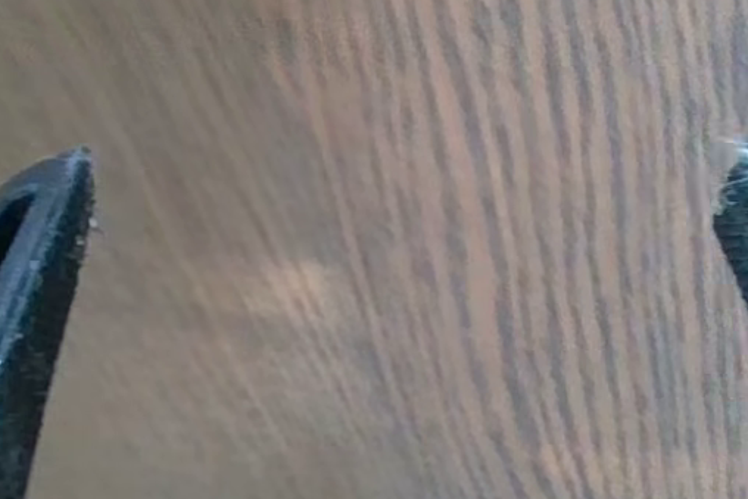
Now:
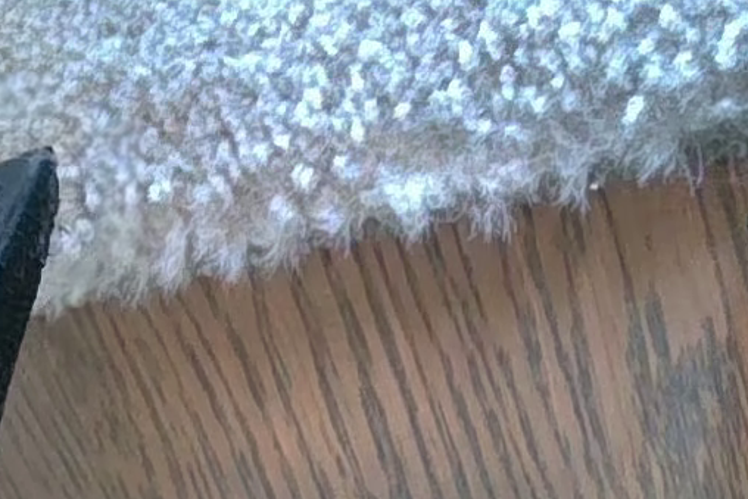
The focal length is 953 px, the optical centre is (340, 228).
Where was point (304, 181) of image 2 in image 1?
out of view
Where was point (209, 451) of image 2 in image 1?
out of view
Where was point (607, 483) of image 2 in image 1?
out of view
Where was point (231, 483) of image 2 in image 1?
out of view
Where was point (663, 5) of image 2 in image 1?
out of view
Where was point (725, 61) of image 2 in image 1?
out of view
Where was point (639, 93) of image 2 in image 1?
out of view
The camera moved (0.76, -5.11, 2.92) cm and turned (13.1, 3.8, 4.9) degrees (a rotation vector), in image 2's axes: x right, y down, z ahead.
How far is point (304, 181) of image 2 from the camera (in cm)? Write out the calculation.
In image 1: out of view, so can't triangulate
Depth ≈ 13.8 cm
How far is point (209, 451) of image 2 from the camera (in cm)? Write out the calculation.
In image 1: out of view, so can't triangulate
Depth ≈ 18.3 cm
